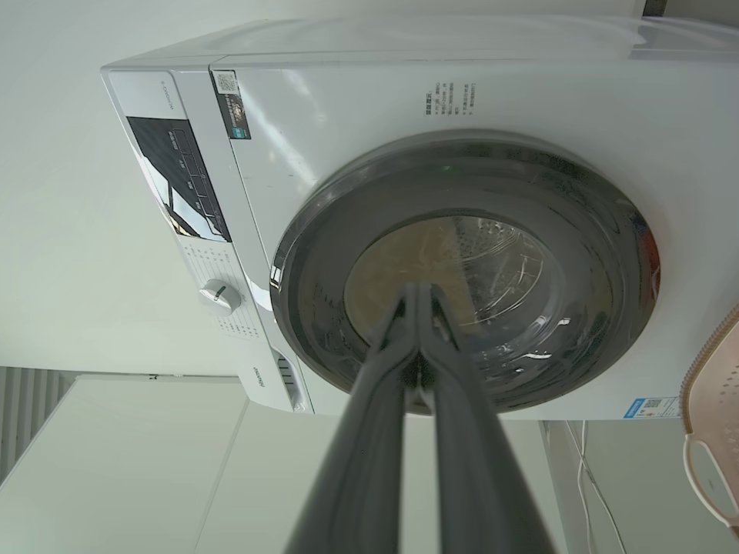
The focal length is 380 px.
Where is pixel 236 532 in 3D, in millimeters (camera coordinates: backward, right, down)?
(-1302, -441, 850)

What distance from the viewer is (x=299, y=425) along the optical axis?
1.565 meters

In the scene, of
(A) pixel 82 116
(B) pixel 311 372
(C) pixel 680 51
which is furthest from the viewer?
(A) pixel 82 116

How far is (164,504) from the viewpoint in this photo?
1.406 meters

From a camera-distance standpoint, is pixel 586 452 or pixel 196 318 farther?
pixel 196 318

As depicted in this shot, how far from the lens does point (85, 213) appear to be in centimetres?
130.4

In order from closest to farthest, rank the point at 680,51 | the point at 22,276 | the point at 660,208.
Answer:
the point at 680,51, the point at 660,208, the point at 22,276

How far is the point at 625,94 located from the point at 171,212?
0.524m

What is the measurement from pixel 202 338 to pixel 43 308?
26.17 inches

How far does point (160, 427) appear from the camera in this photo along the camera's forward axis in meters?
1.649

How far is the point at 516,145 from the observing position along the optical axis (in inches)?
12.91

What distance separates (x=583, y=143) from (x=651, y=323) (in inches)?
12.40

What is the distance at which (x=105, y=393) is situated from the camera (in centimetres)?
182.0

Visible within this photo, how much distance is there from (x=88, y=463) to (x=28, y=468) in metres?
0.245

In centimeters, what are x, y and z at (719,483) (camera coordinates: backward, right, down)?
(-42.3, 44.6, 26.7)

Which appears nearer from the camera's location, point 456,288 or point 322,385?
point 456,288

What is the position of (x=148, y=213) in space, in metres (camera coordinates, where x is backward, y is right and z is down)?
(-1.258, -0.689, -0.200)

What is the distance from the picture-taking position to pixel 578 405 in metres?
0.644

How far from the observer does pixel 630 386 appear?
0.595 metres

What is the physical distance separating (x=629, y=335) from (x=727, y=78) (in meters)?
0.309

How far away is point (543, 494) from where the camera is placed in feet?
3.806

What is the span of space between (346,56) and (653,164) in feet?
1.080

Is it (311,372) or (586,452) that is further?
(586,452)
